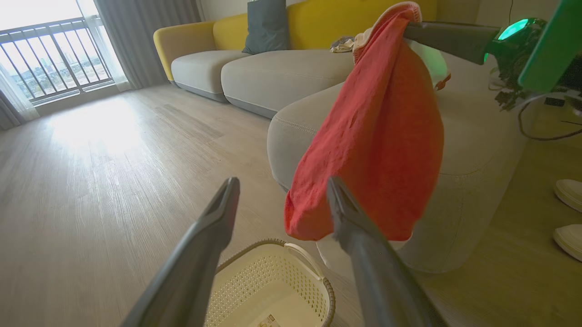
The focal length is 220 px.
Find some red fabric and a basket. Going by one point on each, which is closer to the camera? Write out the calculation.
Red fabric: pixel (376, 146), depth ≈ 23.1 cm
Basket: pixel (271, 291), depth ≈ 54.3 cm
Compare the depths: 23.1 < 54.3
Closer: red fabric
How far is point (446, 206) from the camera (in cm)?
36.5
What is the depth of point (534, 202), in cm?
68.7
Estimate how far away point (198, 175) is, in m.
1.050
